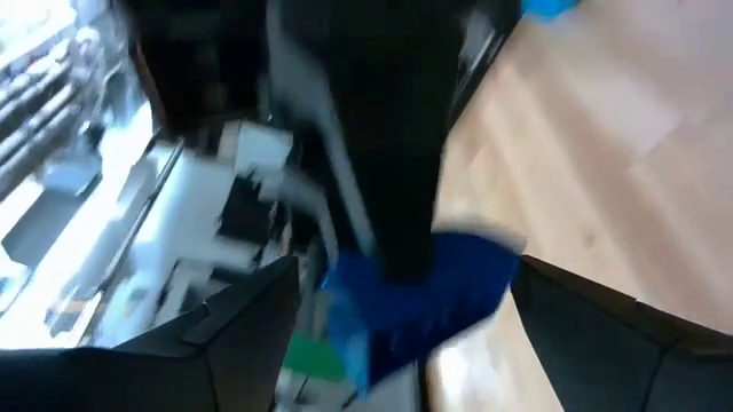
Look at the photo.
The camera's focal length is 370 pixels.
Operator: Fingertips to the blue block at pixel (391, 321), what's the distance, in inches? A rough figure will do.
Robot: 1 in
